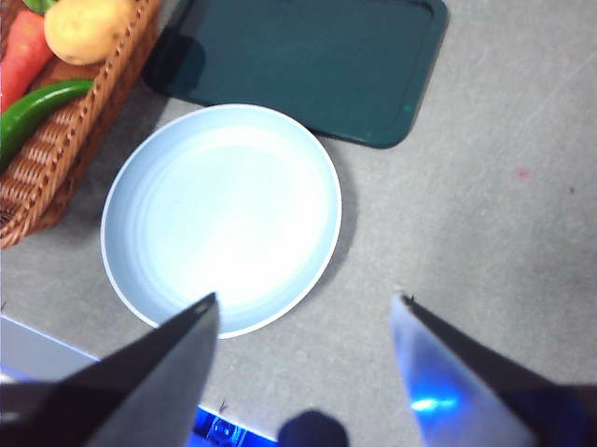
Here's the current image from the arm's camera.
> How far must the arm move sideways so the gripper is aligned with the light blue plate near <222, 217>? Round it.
About 0.07 m to the left.
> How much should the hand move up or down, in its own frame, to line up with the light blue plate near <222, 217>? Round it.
The gripper should go 0.05 m down.
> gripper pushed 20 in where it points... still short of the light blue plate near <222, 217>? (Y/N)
N
